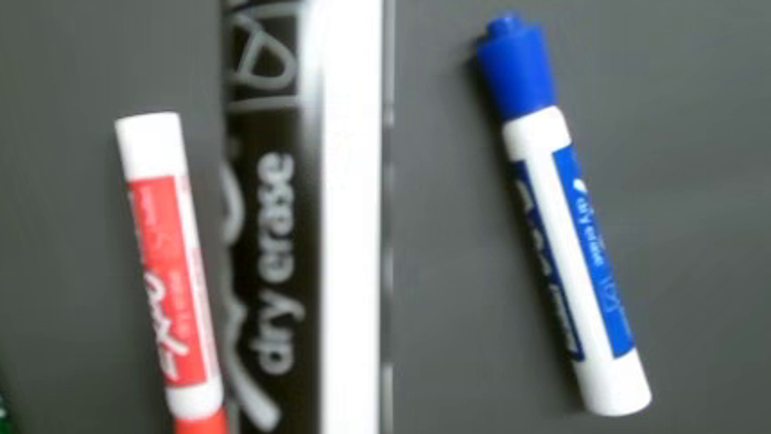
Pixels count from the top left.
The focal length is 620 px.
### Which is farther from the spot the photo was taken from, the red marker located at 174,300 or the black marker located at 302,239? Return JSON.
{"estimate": "red marker"}

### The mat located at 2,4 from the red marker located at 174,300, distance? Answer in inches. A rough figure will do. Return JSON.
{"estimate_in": 4}

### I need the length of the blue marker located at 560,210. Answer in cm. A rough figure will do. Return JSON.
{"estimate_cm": 12}

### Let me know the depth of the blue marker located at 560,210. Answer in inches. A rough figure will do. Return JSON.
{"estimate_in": 7}

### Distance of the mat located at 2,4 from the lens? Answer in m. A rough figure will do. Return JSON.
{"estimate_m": 0.19}

